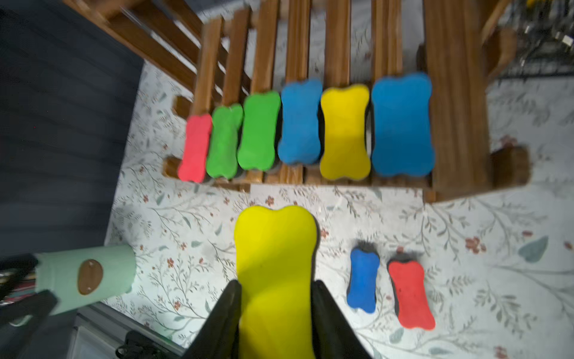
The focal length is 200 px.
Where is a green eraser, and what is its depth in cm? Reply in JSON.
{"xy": [228, 116], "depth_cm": 22.0}
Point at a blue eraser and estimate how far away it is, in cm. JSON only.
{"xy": [403, 152], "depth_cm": 14.8}
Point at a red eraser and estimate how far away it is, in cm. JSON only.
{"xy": [407, 272], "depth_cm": 25.4}
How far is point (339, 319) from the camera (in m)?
0.068
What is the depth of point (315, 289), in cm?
8.5
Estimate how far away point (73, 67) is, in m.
0.489
